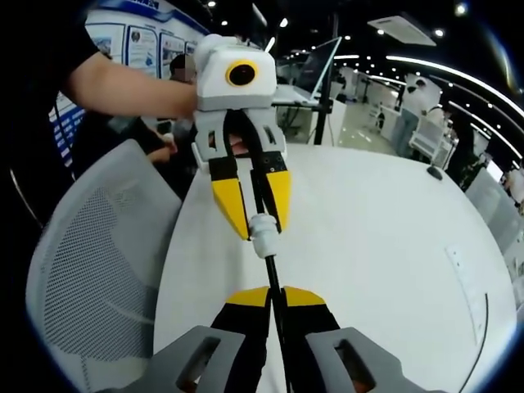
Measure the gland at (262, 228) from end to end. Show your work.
True size ≈ 3.2 cm
Edge pixels: (259, 213), (269, 256)
Apparent size = √((269 − 259)² + (256 − 213)²) = 44 px
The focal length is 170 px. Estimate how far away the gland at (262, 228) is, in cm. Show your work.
Distance from the camera = focal length × true size / apparent size = 170 × 3.2 / 44 = 12.4 cm
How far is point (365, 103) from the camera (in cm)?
425.7
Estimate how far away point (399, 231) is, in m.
0.280
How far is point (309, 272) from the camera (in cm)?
22.4
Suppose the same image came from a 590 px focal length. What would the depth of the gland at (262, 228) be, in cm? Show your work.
Distance from the camera = focal length × true size / apparent size = 590 × 3.2 / 44 = 42.9 cm
